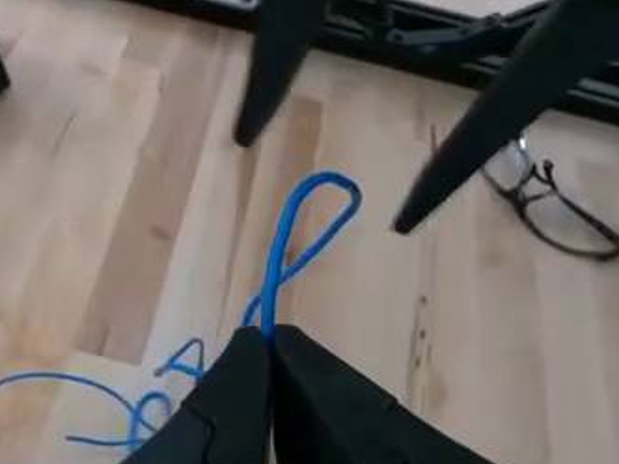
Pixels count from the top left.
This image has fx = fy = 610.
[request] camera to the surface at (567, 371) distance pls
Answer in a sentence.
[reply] It's roughly 44.1 cm from the lens.
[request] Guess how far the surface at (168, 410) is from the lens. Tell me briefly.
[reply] Roughly 35.1 cm from the viewpoint.
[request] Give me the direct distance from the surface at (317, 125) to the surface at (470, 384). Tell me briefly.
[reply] Around 22.9 cm, point to point.
